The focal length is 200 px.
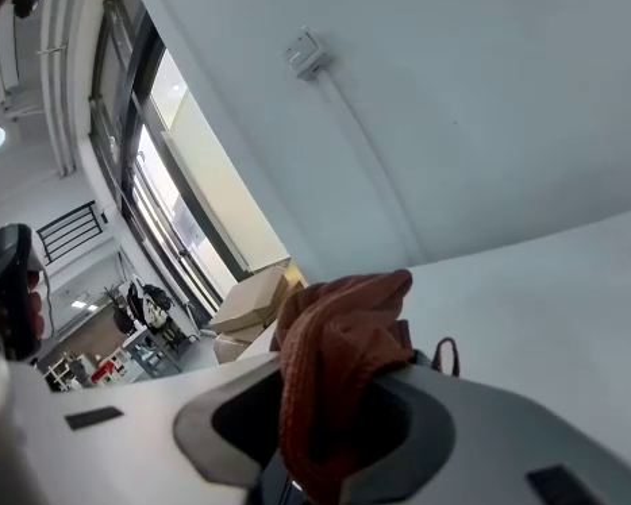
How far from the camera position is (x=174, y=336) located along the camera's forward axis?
2.652 m

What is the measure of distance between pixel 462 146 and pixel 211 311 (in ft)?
9.442

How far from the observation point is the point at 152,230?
7.051ft

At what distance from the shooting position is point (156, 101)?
3.654 ft

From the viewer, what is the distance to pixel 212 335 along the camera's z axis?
273.9cm

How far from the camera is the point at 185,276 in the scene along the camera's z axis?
87.80 inches

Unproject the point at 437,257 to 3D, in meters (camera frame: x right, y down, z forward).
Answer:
(0.278, 0.011, 0.428)

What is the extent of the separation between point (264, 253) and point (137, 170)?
5.696 ft

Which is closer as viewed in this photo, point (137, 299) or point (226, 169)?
point (226, 169)

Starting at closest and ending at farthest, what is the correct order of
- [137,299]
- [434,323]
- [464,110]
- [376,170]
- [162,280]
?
[434,323] < [464,110] < [376,170] < [137,299] < [162,280]

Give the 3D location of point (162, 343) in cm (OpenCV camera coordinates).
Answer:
(-226.3, 135.8, 245.5)

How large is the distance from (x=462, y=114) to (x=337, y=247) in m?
0.411

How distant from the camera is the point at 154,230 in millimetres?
2086

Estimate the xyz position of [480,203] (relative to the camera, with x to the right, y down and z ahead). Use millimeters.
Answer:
(318, -95, 328)

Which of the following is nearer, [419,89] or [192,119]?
[419,89]

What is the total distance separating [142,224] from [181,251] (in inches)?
41.29

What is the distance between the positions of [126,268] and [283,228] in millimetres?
3825

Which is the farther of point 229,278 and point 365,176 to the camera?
point 229,278

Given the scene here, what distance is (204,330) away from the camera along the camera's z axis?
2.929 metres

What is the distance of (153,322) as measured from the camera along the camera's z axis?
233.8 cm

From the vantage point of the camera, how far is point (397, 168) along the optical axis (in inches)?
15.04

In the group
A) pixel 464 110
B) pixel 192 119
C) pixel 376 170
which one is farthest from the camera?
pixel 192 119

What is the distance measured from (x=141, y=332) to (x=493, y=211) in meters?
3.290
